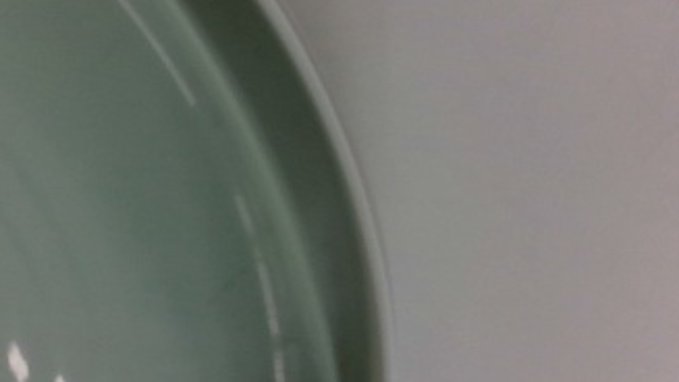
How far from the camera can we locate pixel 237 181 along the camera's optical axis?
0.484ft

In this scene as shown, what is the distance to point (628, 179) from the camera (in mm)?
150

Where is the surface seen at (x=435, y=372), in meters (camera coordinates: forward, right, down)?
(0.160, 0.016, 0.031)

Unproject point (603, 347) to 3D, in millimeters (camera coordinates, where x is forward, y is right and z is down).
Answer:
(155, 42, 25)

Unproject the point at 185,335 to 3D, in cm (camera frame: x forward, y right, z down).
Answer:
(14.5, -2.4, 2.3)

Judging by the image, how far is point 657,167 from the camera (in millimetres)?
149

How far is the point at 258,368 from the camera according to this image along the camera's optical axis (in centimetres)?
14.6

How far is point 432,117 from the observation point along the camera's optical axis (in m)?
0.15

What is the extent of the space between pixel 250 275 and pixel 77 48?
43 mm

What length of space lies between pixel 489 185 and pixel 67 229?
0.07 metres

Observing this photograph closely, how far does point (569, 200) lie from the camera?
0.15m

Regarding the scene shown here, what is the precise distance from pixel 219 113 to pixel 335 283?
34 millimetres

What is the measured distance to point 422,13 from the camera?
0.483ft

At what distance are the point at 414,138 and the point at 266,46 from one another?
2.8 centimetres

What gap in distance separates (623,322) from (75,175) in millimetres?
89

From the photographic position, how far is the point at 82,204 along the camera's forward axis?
14.1 centimetres

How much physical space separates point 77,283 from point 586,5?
8.8 centimetres

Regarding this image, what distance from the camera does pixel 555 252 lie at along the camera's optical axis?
0.504ft
